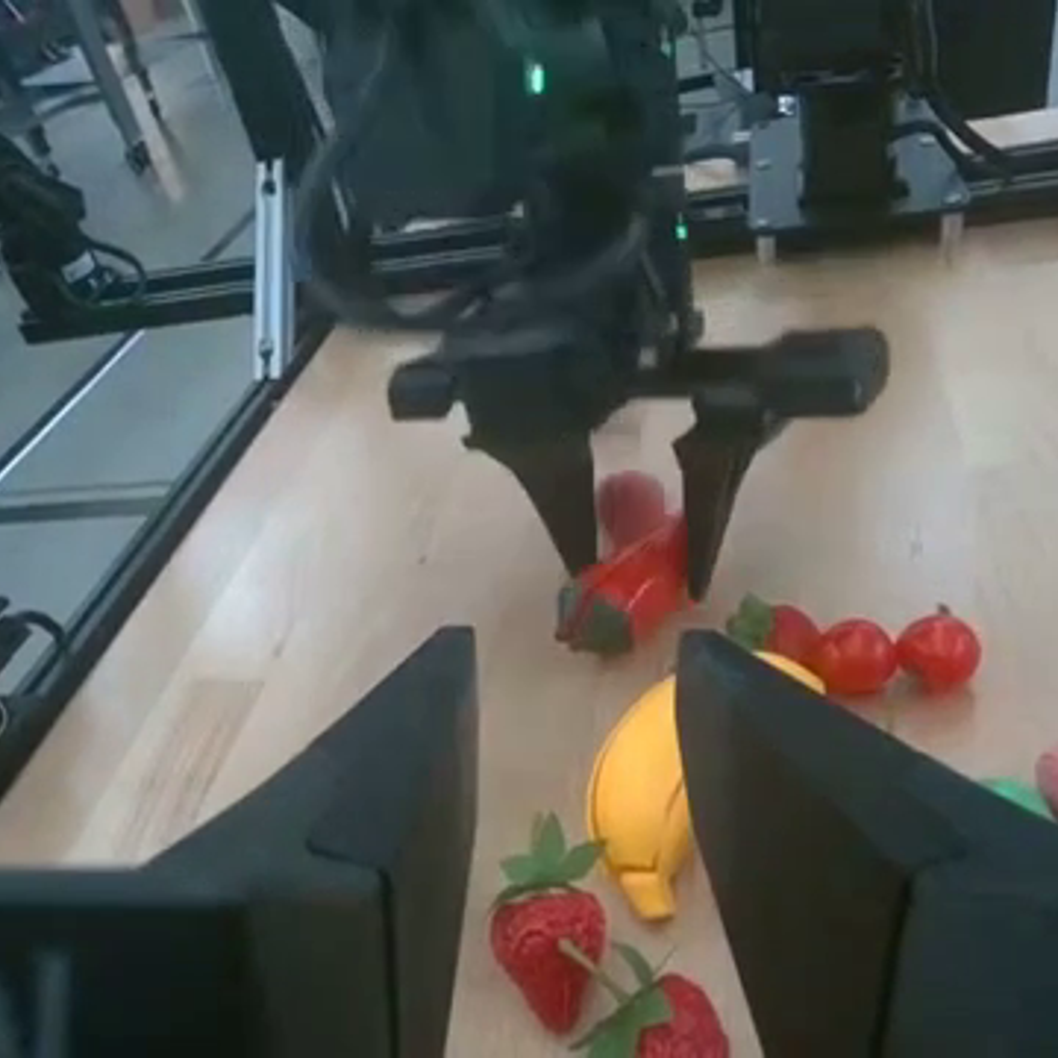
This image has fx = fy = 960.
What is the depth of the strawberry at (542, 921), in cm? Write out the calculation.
Real size: about 3.1 cm
Edge pixels: (495, 910), (604, 936)
Size in pixels = sqrt((604 - 495)^2 + (936 - 910)^2) = 112 px
Depth = focal length * real size / size in pixels = 960 * 3.1 / 112 = 26.6 cm
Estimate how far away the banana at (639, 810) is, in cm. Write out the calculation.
Real size: about 6.5 cm
Edge pixels: (639, 697), (639, 915)
Size in pixels = 915 - 697 = 218 px
Depth = focal length * real size / size in pixels = 960 * 6.5 / 218 = 28.6 cm
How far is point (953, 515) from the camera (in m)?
0.388
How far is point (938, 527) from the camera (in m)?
0.384
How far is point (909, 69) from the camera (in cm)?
54.7
